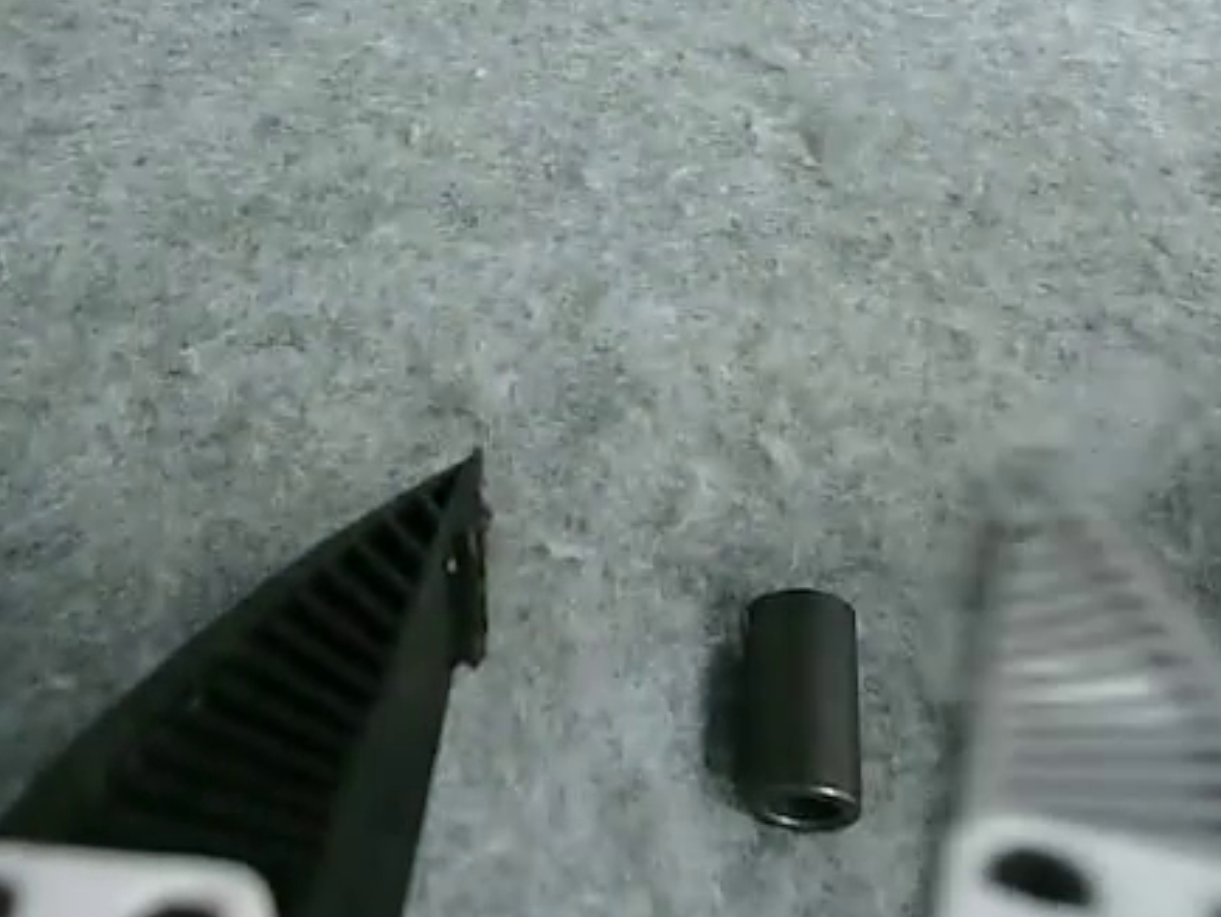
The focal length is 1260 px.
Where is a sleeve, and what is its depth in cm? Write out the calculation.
Position in the image: (803, 707)
Edge pixels: (798, 589), (798, 831)
Size in pixels = 831 - 589 = 242 px
Real size ≈ 3.6 cm
Depth = focal length × real size / size in pixels = 1260 × 3.6 / 242 = 18.7 cm
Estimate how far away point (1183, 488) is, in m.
0.251
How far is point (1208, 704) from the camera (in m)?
0.220
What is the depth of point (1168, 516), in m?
0.246
